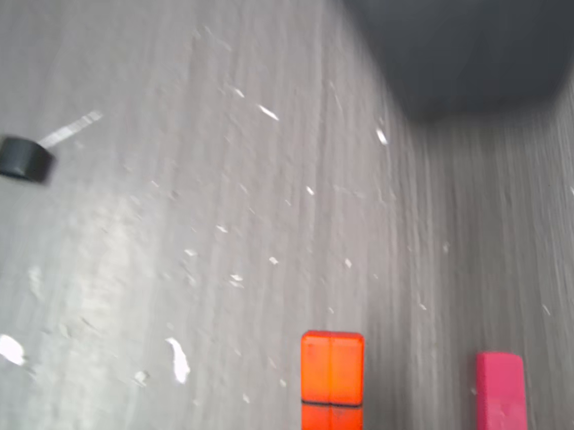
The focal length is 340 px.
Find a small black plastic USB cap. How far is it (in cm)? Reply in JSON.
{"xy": [23, 161], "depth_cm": 13.9}
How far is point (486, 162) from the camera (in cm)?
18.2
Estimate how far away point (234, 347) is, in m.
0.14
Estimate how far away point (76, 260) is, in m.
0.14
